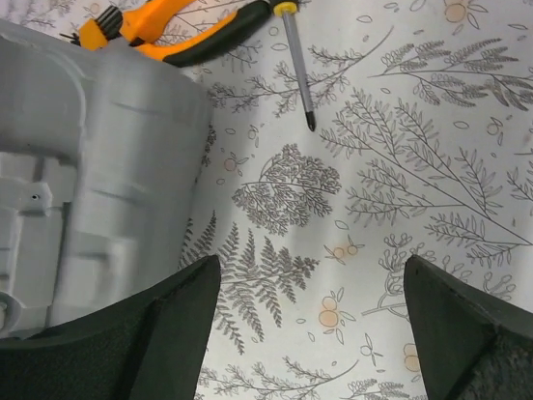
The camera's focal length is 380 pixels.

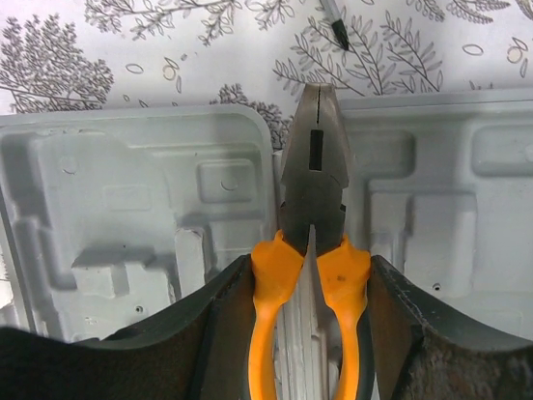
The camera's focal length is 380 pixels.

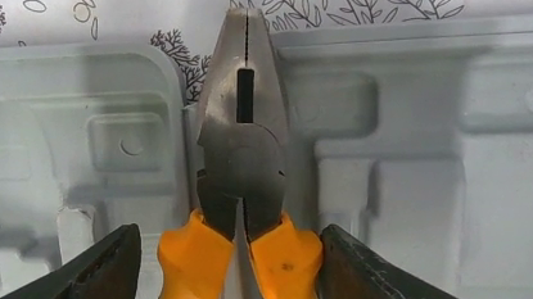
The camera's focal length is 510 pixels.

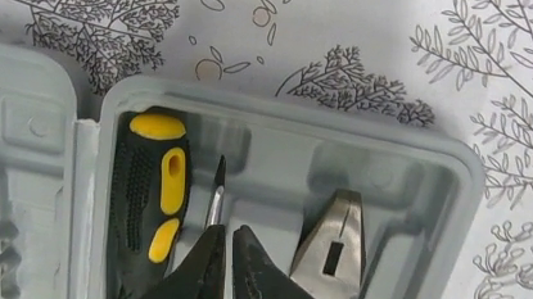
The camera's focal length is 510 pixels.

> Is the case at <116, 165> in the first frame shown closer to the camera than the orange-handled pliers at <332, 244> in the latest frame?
no
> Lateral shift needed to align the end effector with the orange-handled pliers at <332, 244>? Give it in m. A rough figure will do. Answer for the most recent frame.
0.03 m to the right
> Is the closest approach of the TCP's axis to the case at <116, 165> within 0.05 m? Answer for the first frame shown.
no
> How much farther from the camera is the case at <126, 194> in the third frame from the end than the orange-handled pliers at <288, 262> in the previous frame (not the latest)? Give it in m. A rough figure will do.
0.05 m
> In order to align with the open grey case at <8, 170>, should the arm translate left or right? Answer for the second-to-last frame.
left
